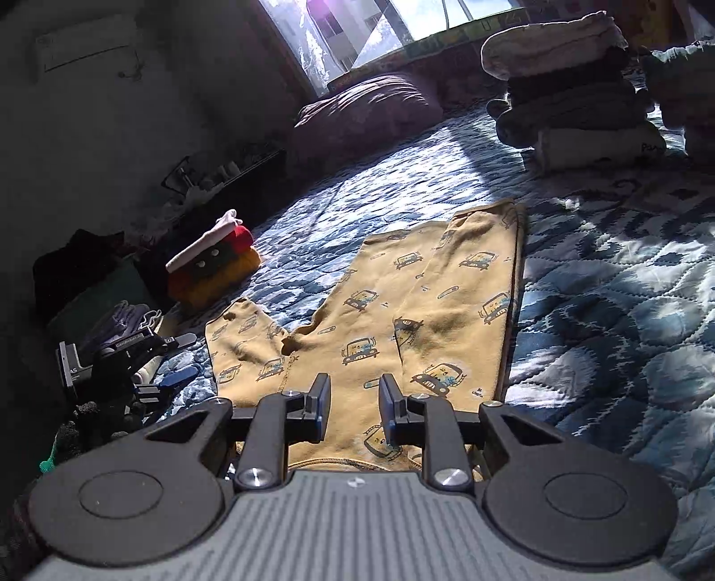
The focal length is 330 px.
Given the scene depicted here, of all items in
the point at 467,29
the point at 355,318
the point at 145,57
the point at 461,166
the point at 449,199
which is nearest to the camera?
the point at 355,318

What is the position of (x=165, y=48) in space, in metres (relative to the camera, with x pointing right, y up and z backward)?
(-1.440, 1.945, -1.679)

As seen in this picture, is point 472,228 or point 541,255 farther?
point 472,228

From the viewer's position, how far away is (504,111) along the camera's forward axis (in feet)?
1.334

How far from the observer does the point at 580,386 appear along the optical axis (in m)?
0.158

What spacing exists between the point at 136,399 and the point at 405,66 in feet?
5.944

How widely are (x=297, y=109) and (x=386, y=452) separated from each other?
2.107 meters

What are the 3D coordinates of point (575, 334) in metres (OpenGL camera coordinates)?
(0.148, -0.022, -0.186)

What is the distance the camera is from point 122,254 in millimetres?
1131

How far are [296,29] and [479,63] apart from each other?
1072 mm

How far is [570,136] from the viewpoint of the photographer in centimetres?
32.8

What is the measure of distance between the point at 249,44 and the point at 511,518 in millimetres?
2373

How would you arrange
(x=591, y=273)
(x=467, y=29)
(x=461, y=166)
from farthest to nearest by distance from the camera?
(x=467, y=29), (x=461, y=166), (x=591, y=273)

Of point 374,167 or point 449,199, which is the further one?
point 374,167

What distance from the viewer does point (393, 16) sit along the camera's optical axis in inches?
49.86

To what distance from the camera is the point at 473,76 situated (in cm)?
134.2

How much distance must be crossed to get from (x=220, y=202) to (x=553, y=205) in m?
1.451

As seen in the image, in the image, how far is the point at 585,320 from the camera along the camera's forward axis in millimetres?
188

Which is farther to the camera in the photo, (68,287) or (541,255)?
(68,287)

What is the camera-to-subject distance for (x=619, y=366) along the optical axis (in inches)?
5.80

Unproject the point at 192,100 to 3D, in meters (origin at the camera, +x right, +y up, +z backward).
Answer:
(-1.179, 1.476, -1.912)

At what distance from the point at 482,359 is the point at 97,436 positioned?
36.3cm

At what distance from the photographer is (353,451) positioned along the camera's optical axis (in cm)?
20.4
